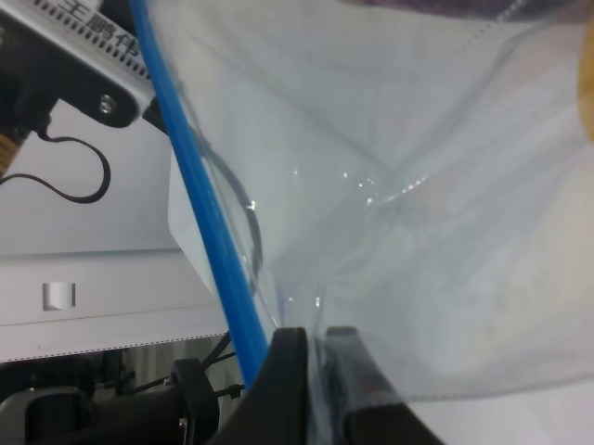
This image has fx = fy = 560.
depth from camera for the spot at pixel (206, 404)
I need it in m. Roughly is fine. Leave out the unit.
0.6
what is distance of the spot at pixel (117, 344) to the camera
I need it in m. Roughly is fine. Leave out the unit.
0.1
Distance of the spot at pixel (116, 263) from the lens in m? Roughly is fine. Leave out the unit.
1.4
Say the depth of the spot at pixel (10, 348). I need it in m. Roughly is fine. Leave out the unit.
1.4
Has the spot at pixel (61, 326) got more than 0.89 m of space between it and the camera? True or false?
true
